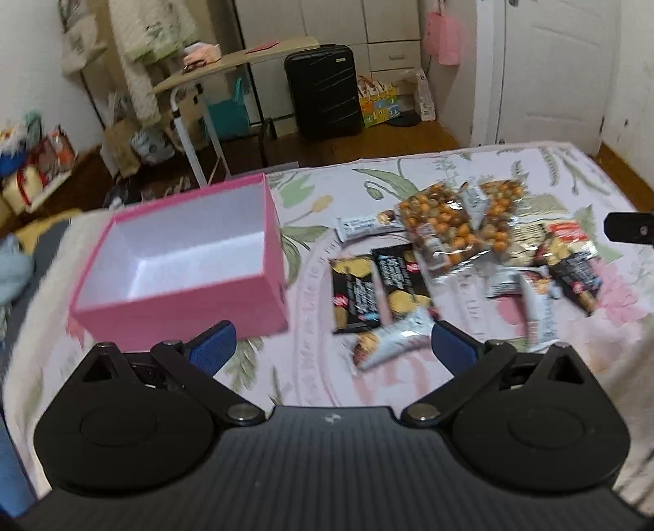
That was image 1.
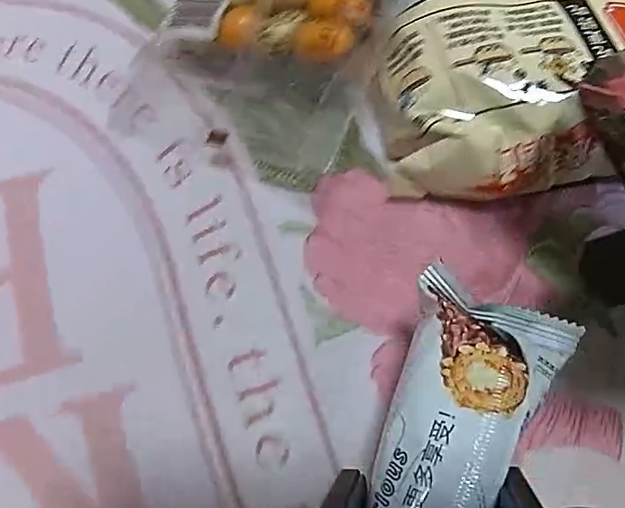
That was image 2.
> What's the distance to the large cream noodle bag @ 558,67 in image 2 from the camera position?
The large cream noodle bag @ 558,67 in image 2 sits about 0.20 m away.
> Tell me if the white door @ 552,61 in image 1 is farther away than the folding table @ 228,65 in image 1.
yes
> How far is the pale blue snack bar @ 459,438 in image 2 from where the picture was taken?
That's 0.14 m.
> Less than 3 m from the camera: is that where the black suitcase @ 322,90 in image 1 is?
yes
